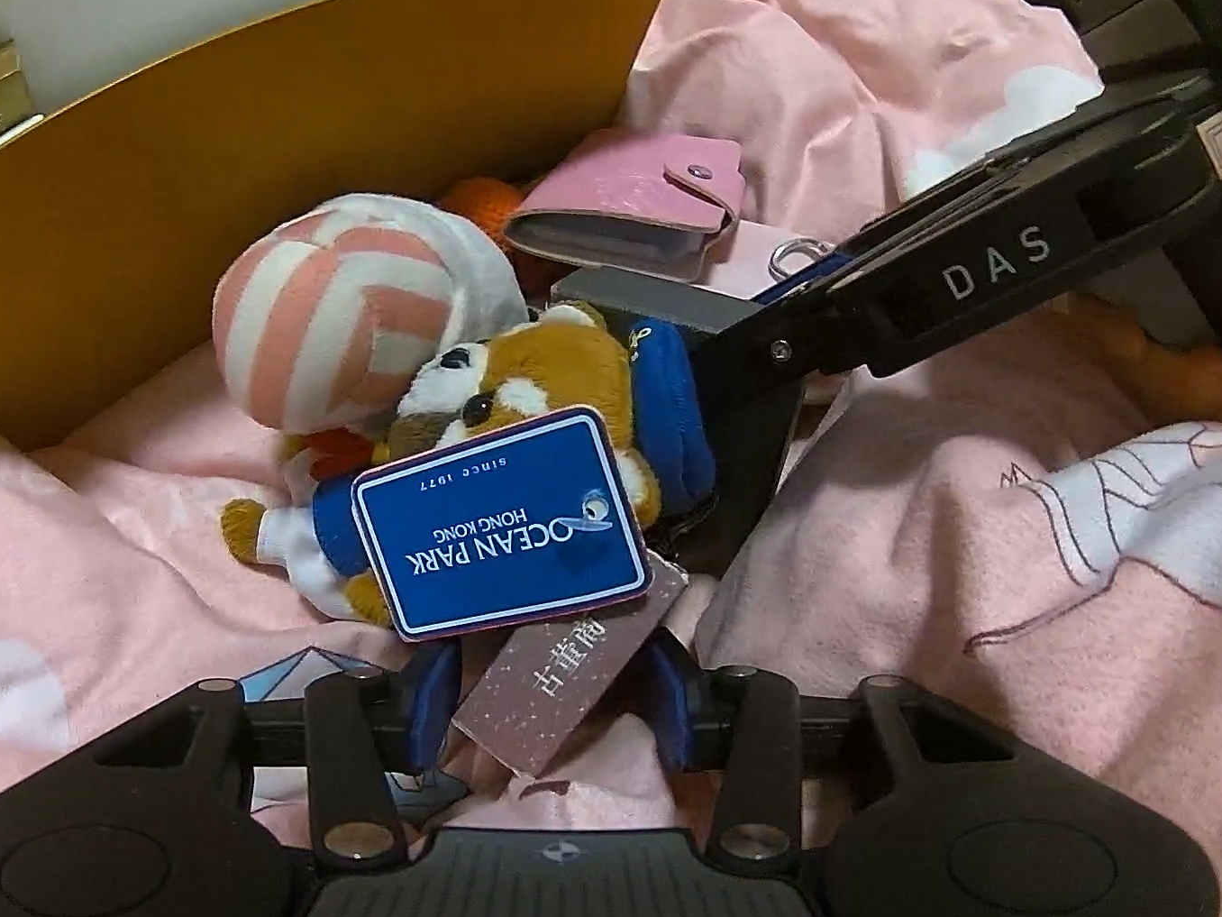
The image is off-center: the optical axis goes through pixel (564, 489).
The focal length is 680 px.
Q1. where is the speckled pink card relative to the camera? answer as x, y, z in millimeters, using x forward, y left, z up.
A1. (125, 1, -35)

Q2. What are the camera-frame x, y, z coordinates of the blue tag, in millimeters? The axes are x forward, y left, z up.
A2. (120, 10, -7)

